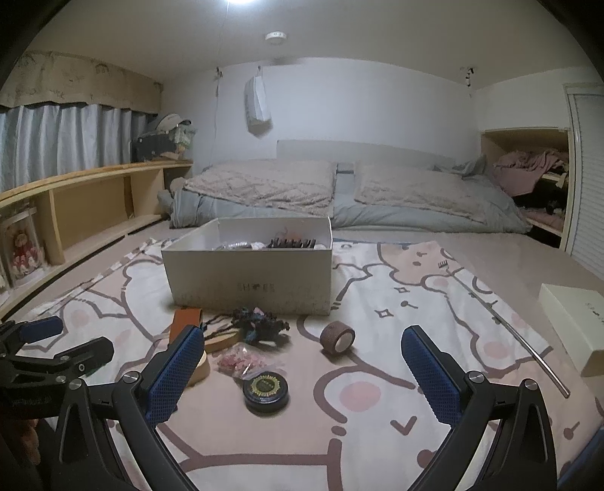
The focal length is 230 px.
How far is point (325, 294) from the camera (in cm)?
36.2
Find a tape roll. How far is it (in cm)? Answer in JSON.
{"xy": [336, 338], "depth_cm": 26.7}
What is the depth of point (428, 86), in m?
1.02
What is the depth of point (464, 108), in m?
1.04
